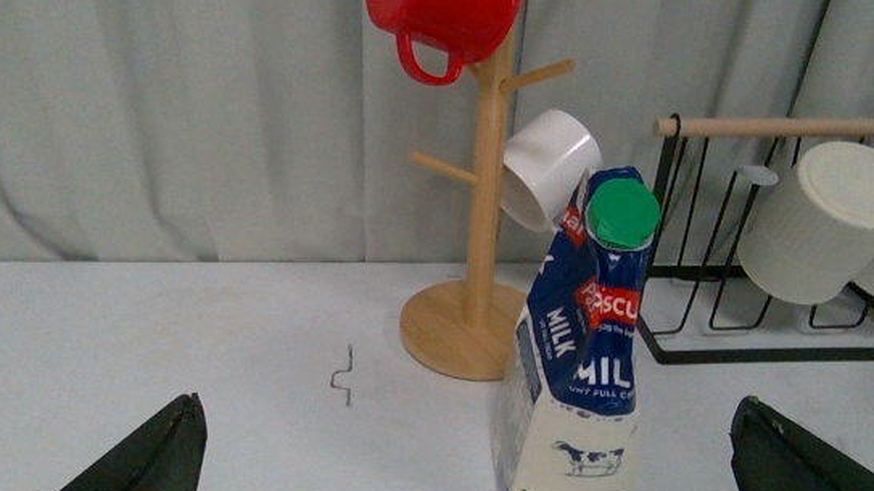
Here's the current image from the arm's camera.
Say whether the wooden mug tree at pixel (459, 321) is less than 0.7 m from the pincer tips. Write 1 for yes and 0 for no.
1
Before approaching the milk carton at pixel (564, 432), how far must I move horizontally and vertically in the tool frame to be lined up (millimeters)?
right: 74 mm, then down: 161 mm
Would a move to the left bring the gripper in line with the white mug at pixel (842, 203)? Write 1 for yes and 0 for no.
0
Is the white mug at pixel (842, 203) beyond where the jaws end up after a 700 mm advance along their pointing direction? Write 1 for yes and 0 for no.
0
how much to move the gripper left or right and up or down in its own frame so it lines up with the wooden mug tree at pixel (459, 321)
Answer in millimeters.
right: 43 mm, then down: 235 mm
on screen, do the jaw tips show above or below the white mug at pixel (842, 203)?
below
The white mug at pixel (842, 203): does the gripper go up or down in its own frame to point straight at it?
down
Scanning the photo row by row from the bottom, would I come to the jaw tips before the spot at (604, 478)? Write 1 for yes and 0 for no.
0
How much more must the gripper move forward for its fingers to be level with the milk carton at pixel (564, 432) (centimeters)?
approx. 15.7 cm
